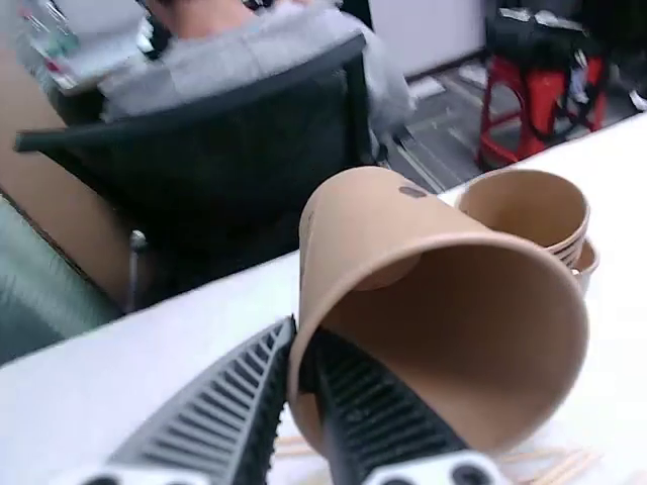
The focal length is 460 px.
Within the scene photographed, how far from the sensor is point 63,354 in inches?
21.23

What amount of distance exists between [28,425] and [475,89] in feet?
7.050

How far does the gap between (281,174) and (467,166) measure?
1197mm

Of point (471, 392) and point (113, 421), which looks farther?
point (113, 421)

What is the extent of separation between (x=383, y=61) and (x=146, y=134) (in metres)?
0.390

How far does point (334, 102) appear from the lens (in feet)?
2.168

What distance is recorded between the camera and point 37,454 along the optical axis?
1.469 feet

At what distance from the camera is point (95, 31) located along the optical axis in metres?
1.667

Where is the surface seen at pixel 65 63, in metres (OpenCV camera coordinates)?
(-0.826, -0.571, 1.462)

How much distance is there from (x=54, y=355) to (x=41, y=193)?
0.618m

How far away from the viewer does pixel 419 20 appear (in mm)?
2142

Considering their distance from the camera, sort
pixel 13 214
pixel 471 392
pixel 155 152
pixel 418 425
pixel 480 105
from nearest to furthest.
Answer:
1. pixel 418 425
2. pixel 471 392
3. pixel 155 152
4. pixel 13 214
5. pixel 480 105

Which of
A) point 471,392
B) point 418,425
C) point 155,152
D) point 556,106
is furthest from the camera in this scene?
point 556,106

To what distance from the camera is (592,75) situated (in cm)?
143.8

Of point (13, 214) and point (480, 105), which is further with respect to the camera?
point (480, 105)

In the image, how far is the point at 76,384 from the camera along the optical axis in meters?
0.500

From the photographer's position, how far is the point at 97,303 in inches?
43.77

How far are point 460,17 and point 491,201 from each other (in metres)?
2.222

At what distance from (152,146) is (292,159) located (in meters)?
0.206

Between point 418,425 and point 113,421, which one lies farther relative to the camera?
point 113,421

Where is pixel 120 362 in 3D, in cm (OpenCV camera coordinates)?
(-22.4, 13.3, 50.7)

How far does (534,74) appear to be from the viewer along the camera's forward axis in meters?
1.396

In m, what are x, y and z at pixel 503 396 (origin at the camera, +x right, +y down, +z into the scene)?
(0.056, 0.048, 0.143)
